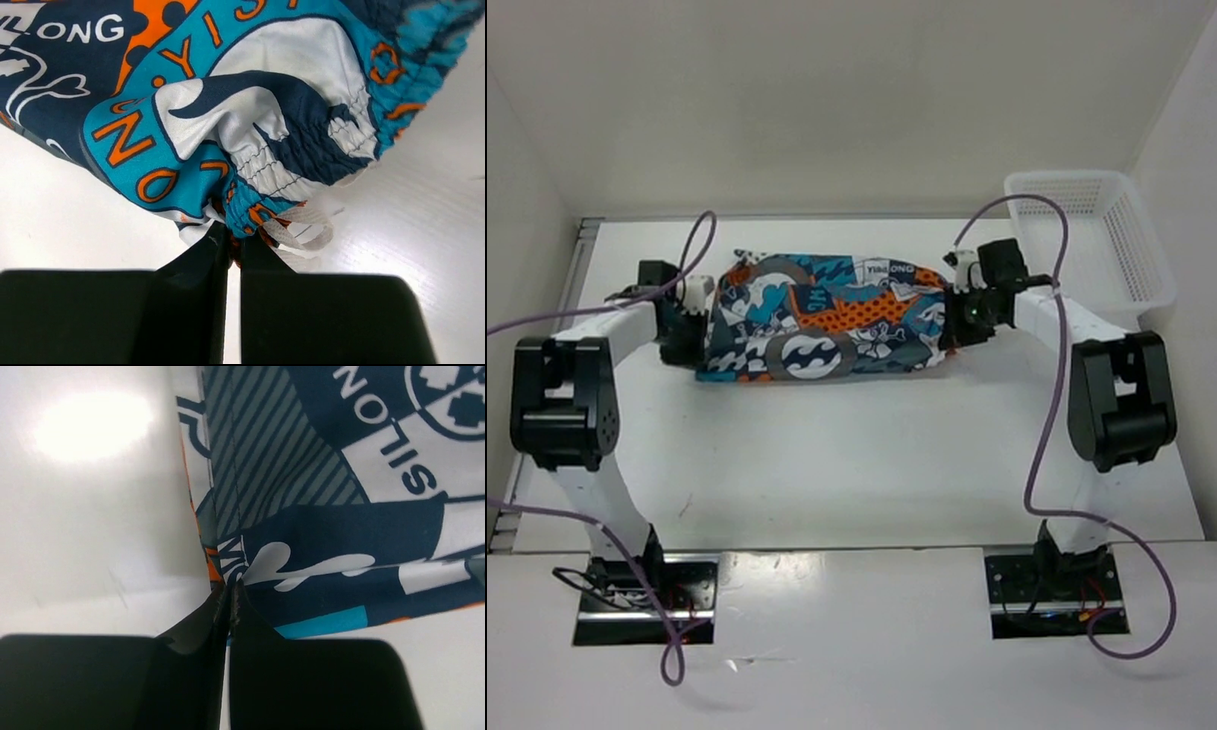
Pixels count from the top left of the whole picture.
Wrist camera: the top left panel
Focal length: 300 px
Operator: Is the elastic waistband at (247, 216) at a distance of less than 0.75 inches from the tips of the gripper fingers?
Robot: nope
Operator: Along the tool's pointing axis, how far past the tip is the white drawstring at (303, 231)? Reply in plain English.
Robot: Close to 0.6 inches.
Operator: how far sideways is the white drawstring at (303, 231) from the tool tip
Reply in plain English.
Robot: About 1.6 inches to the right.
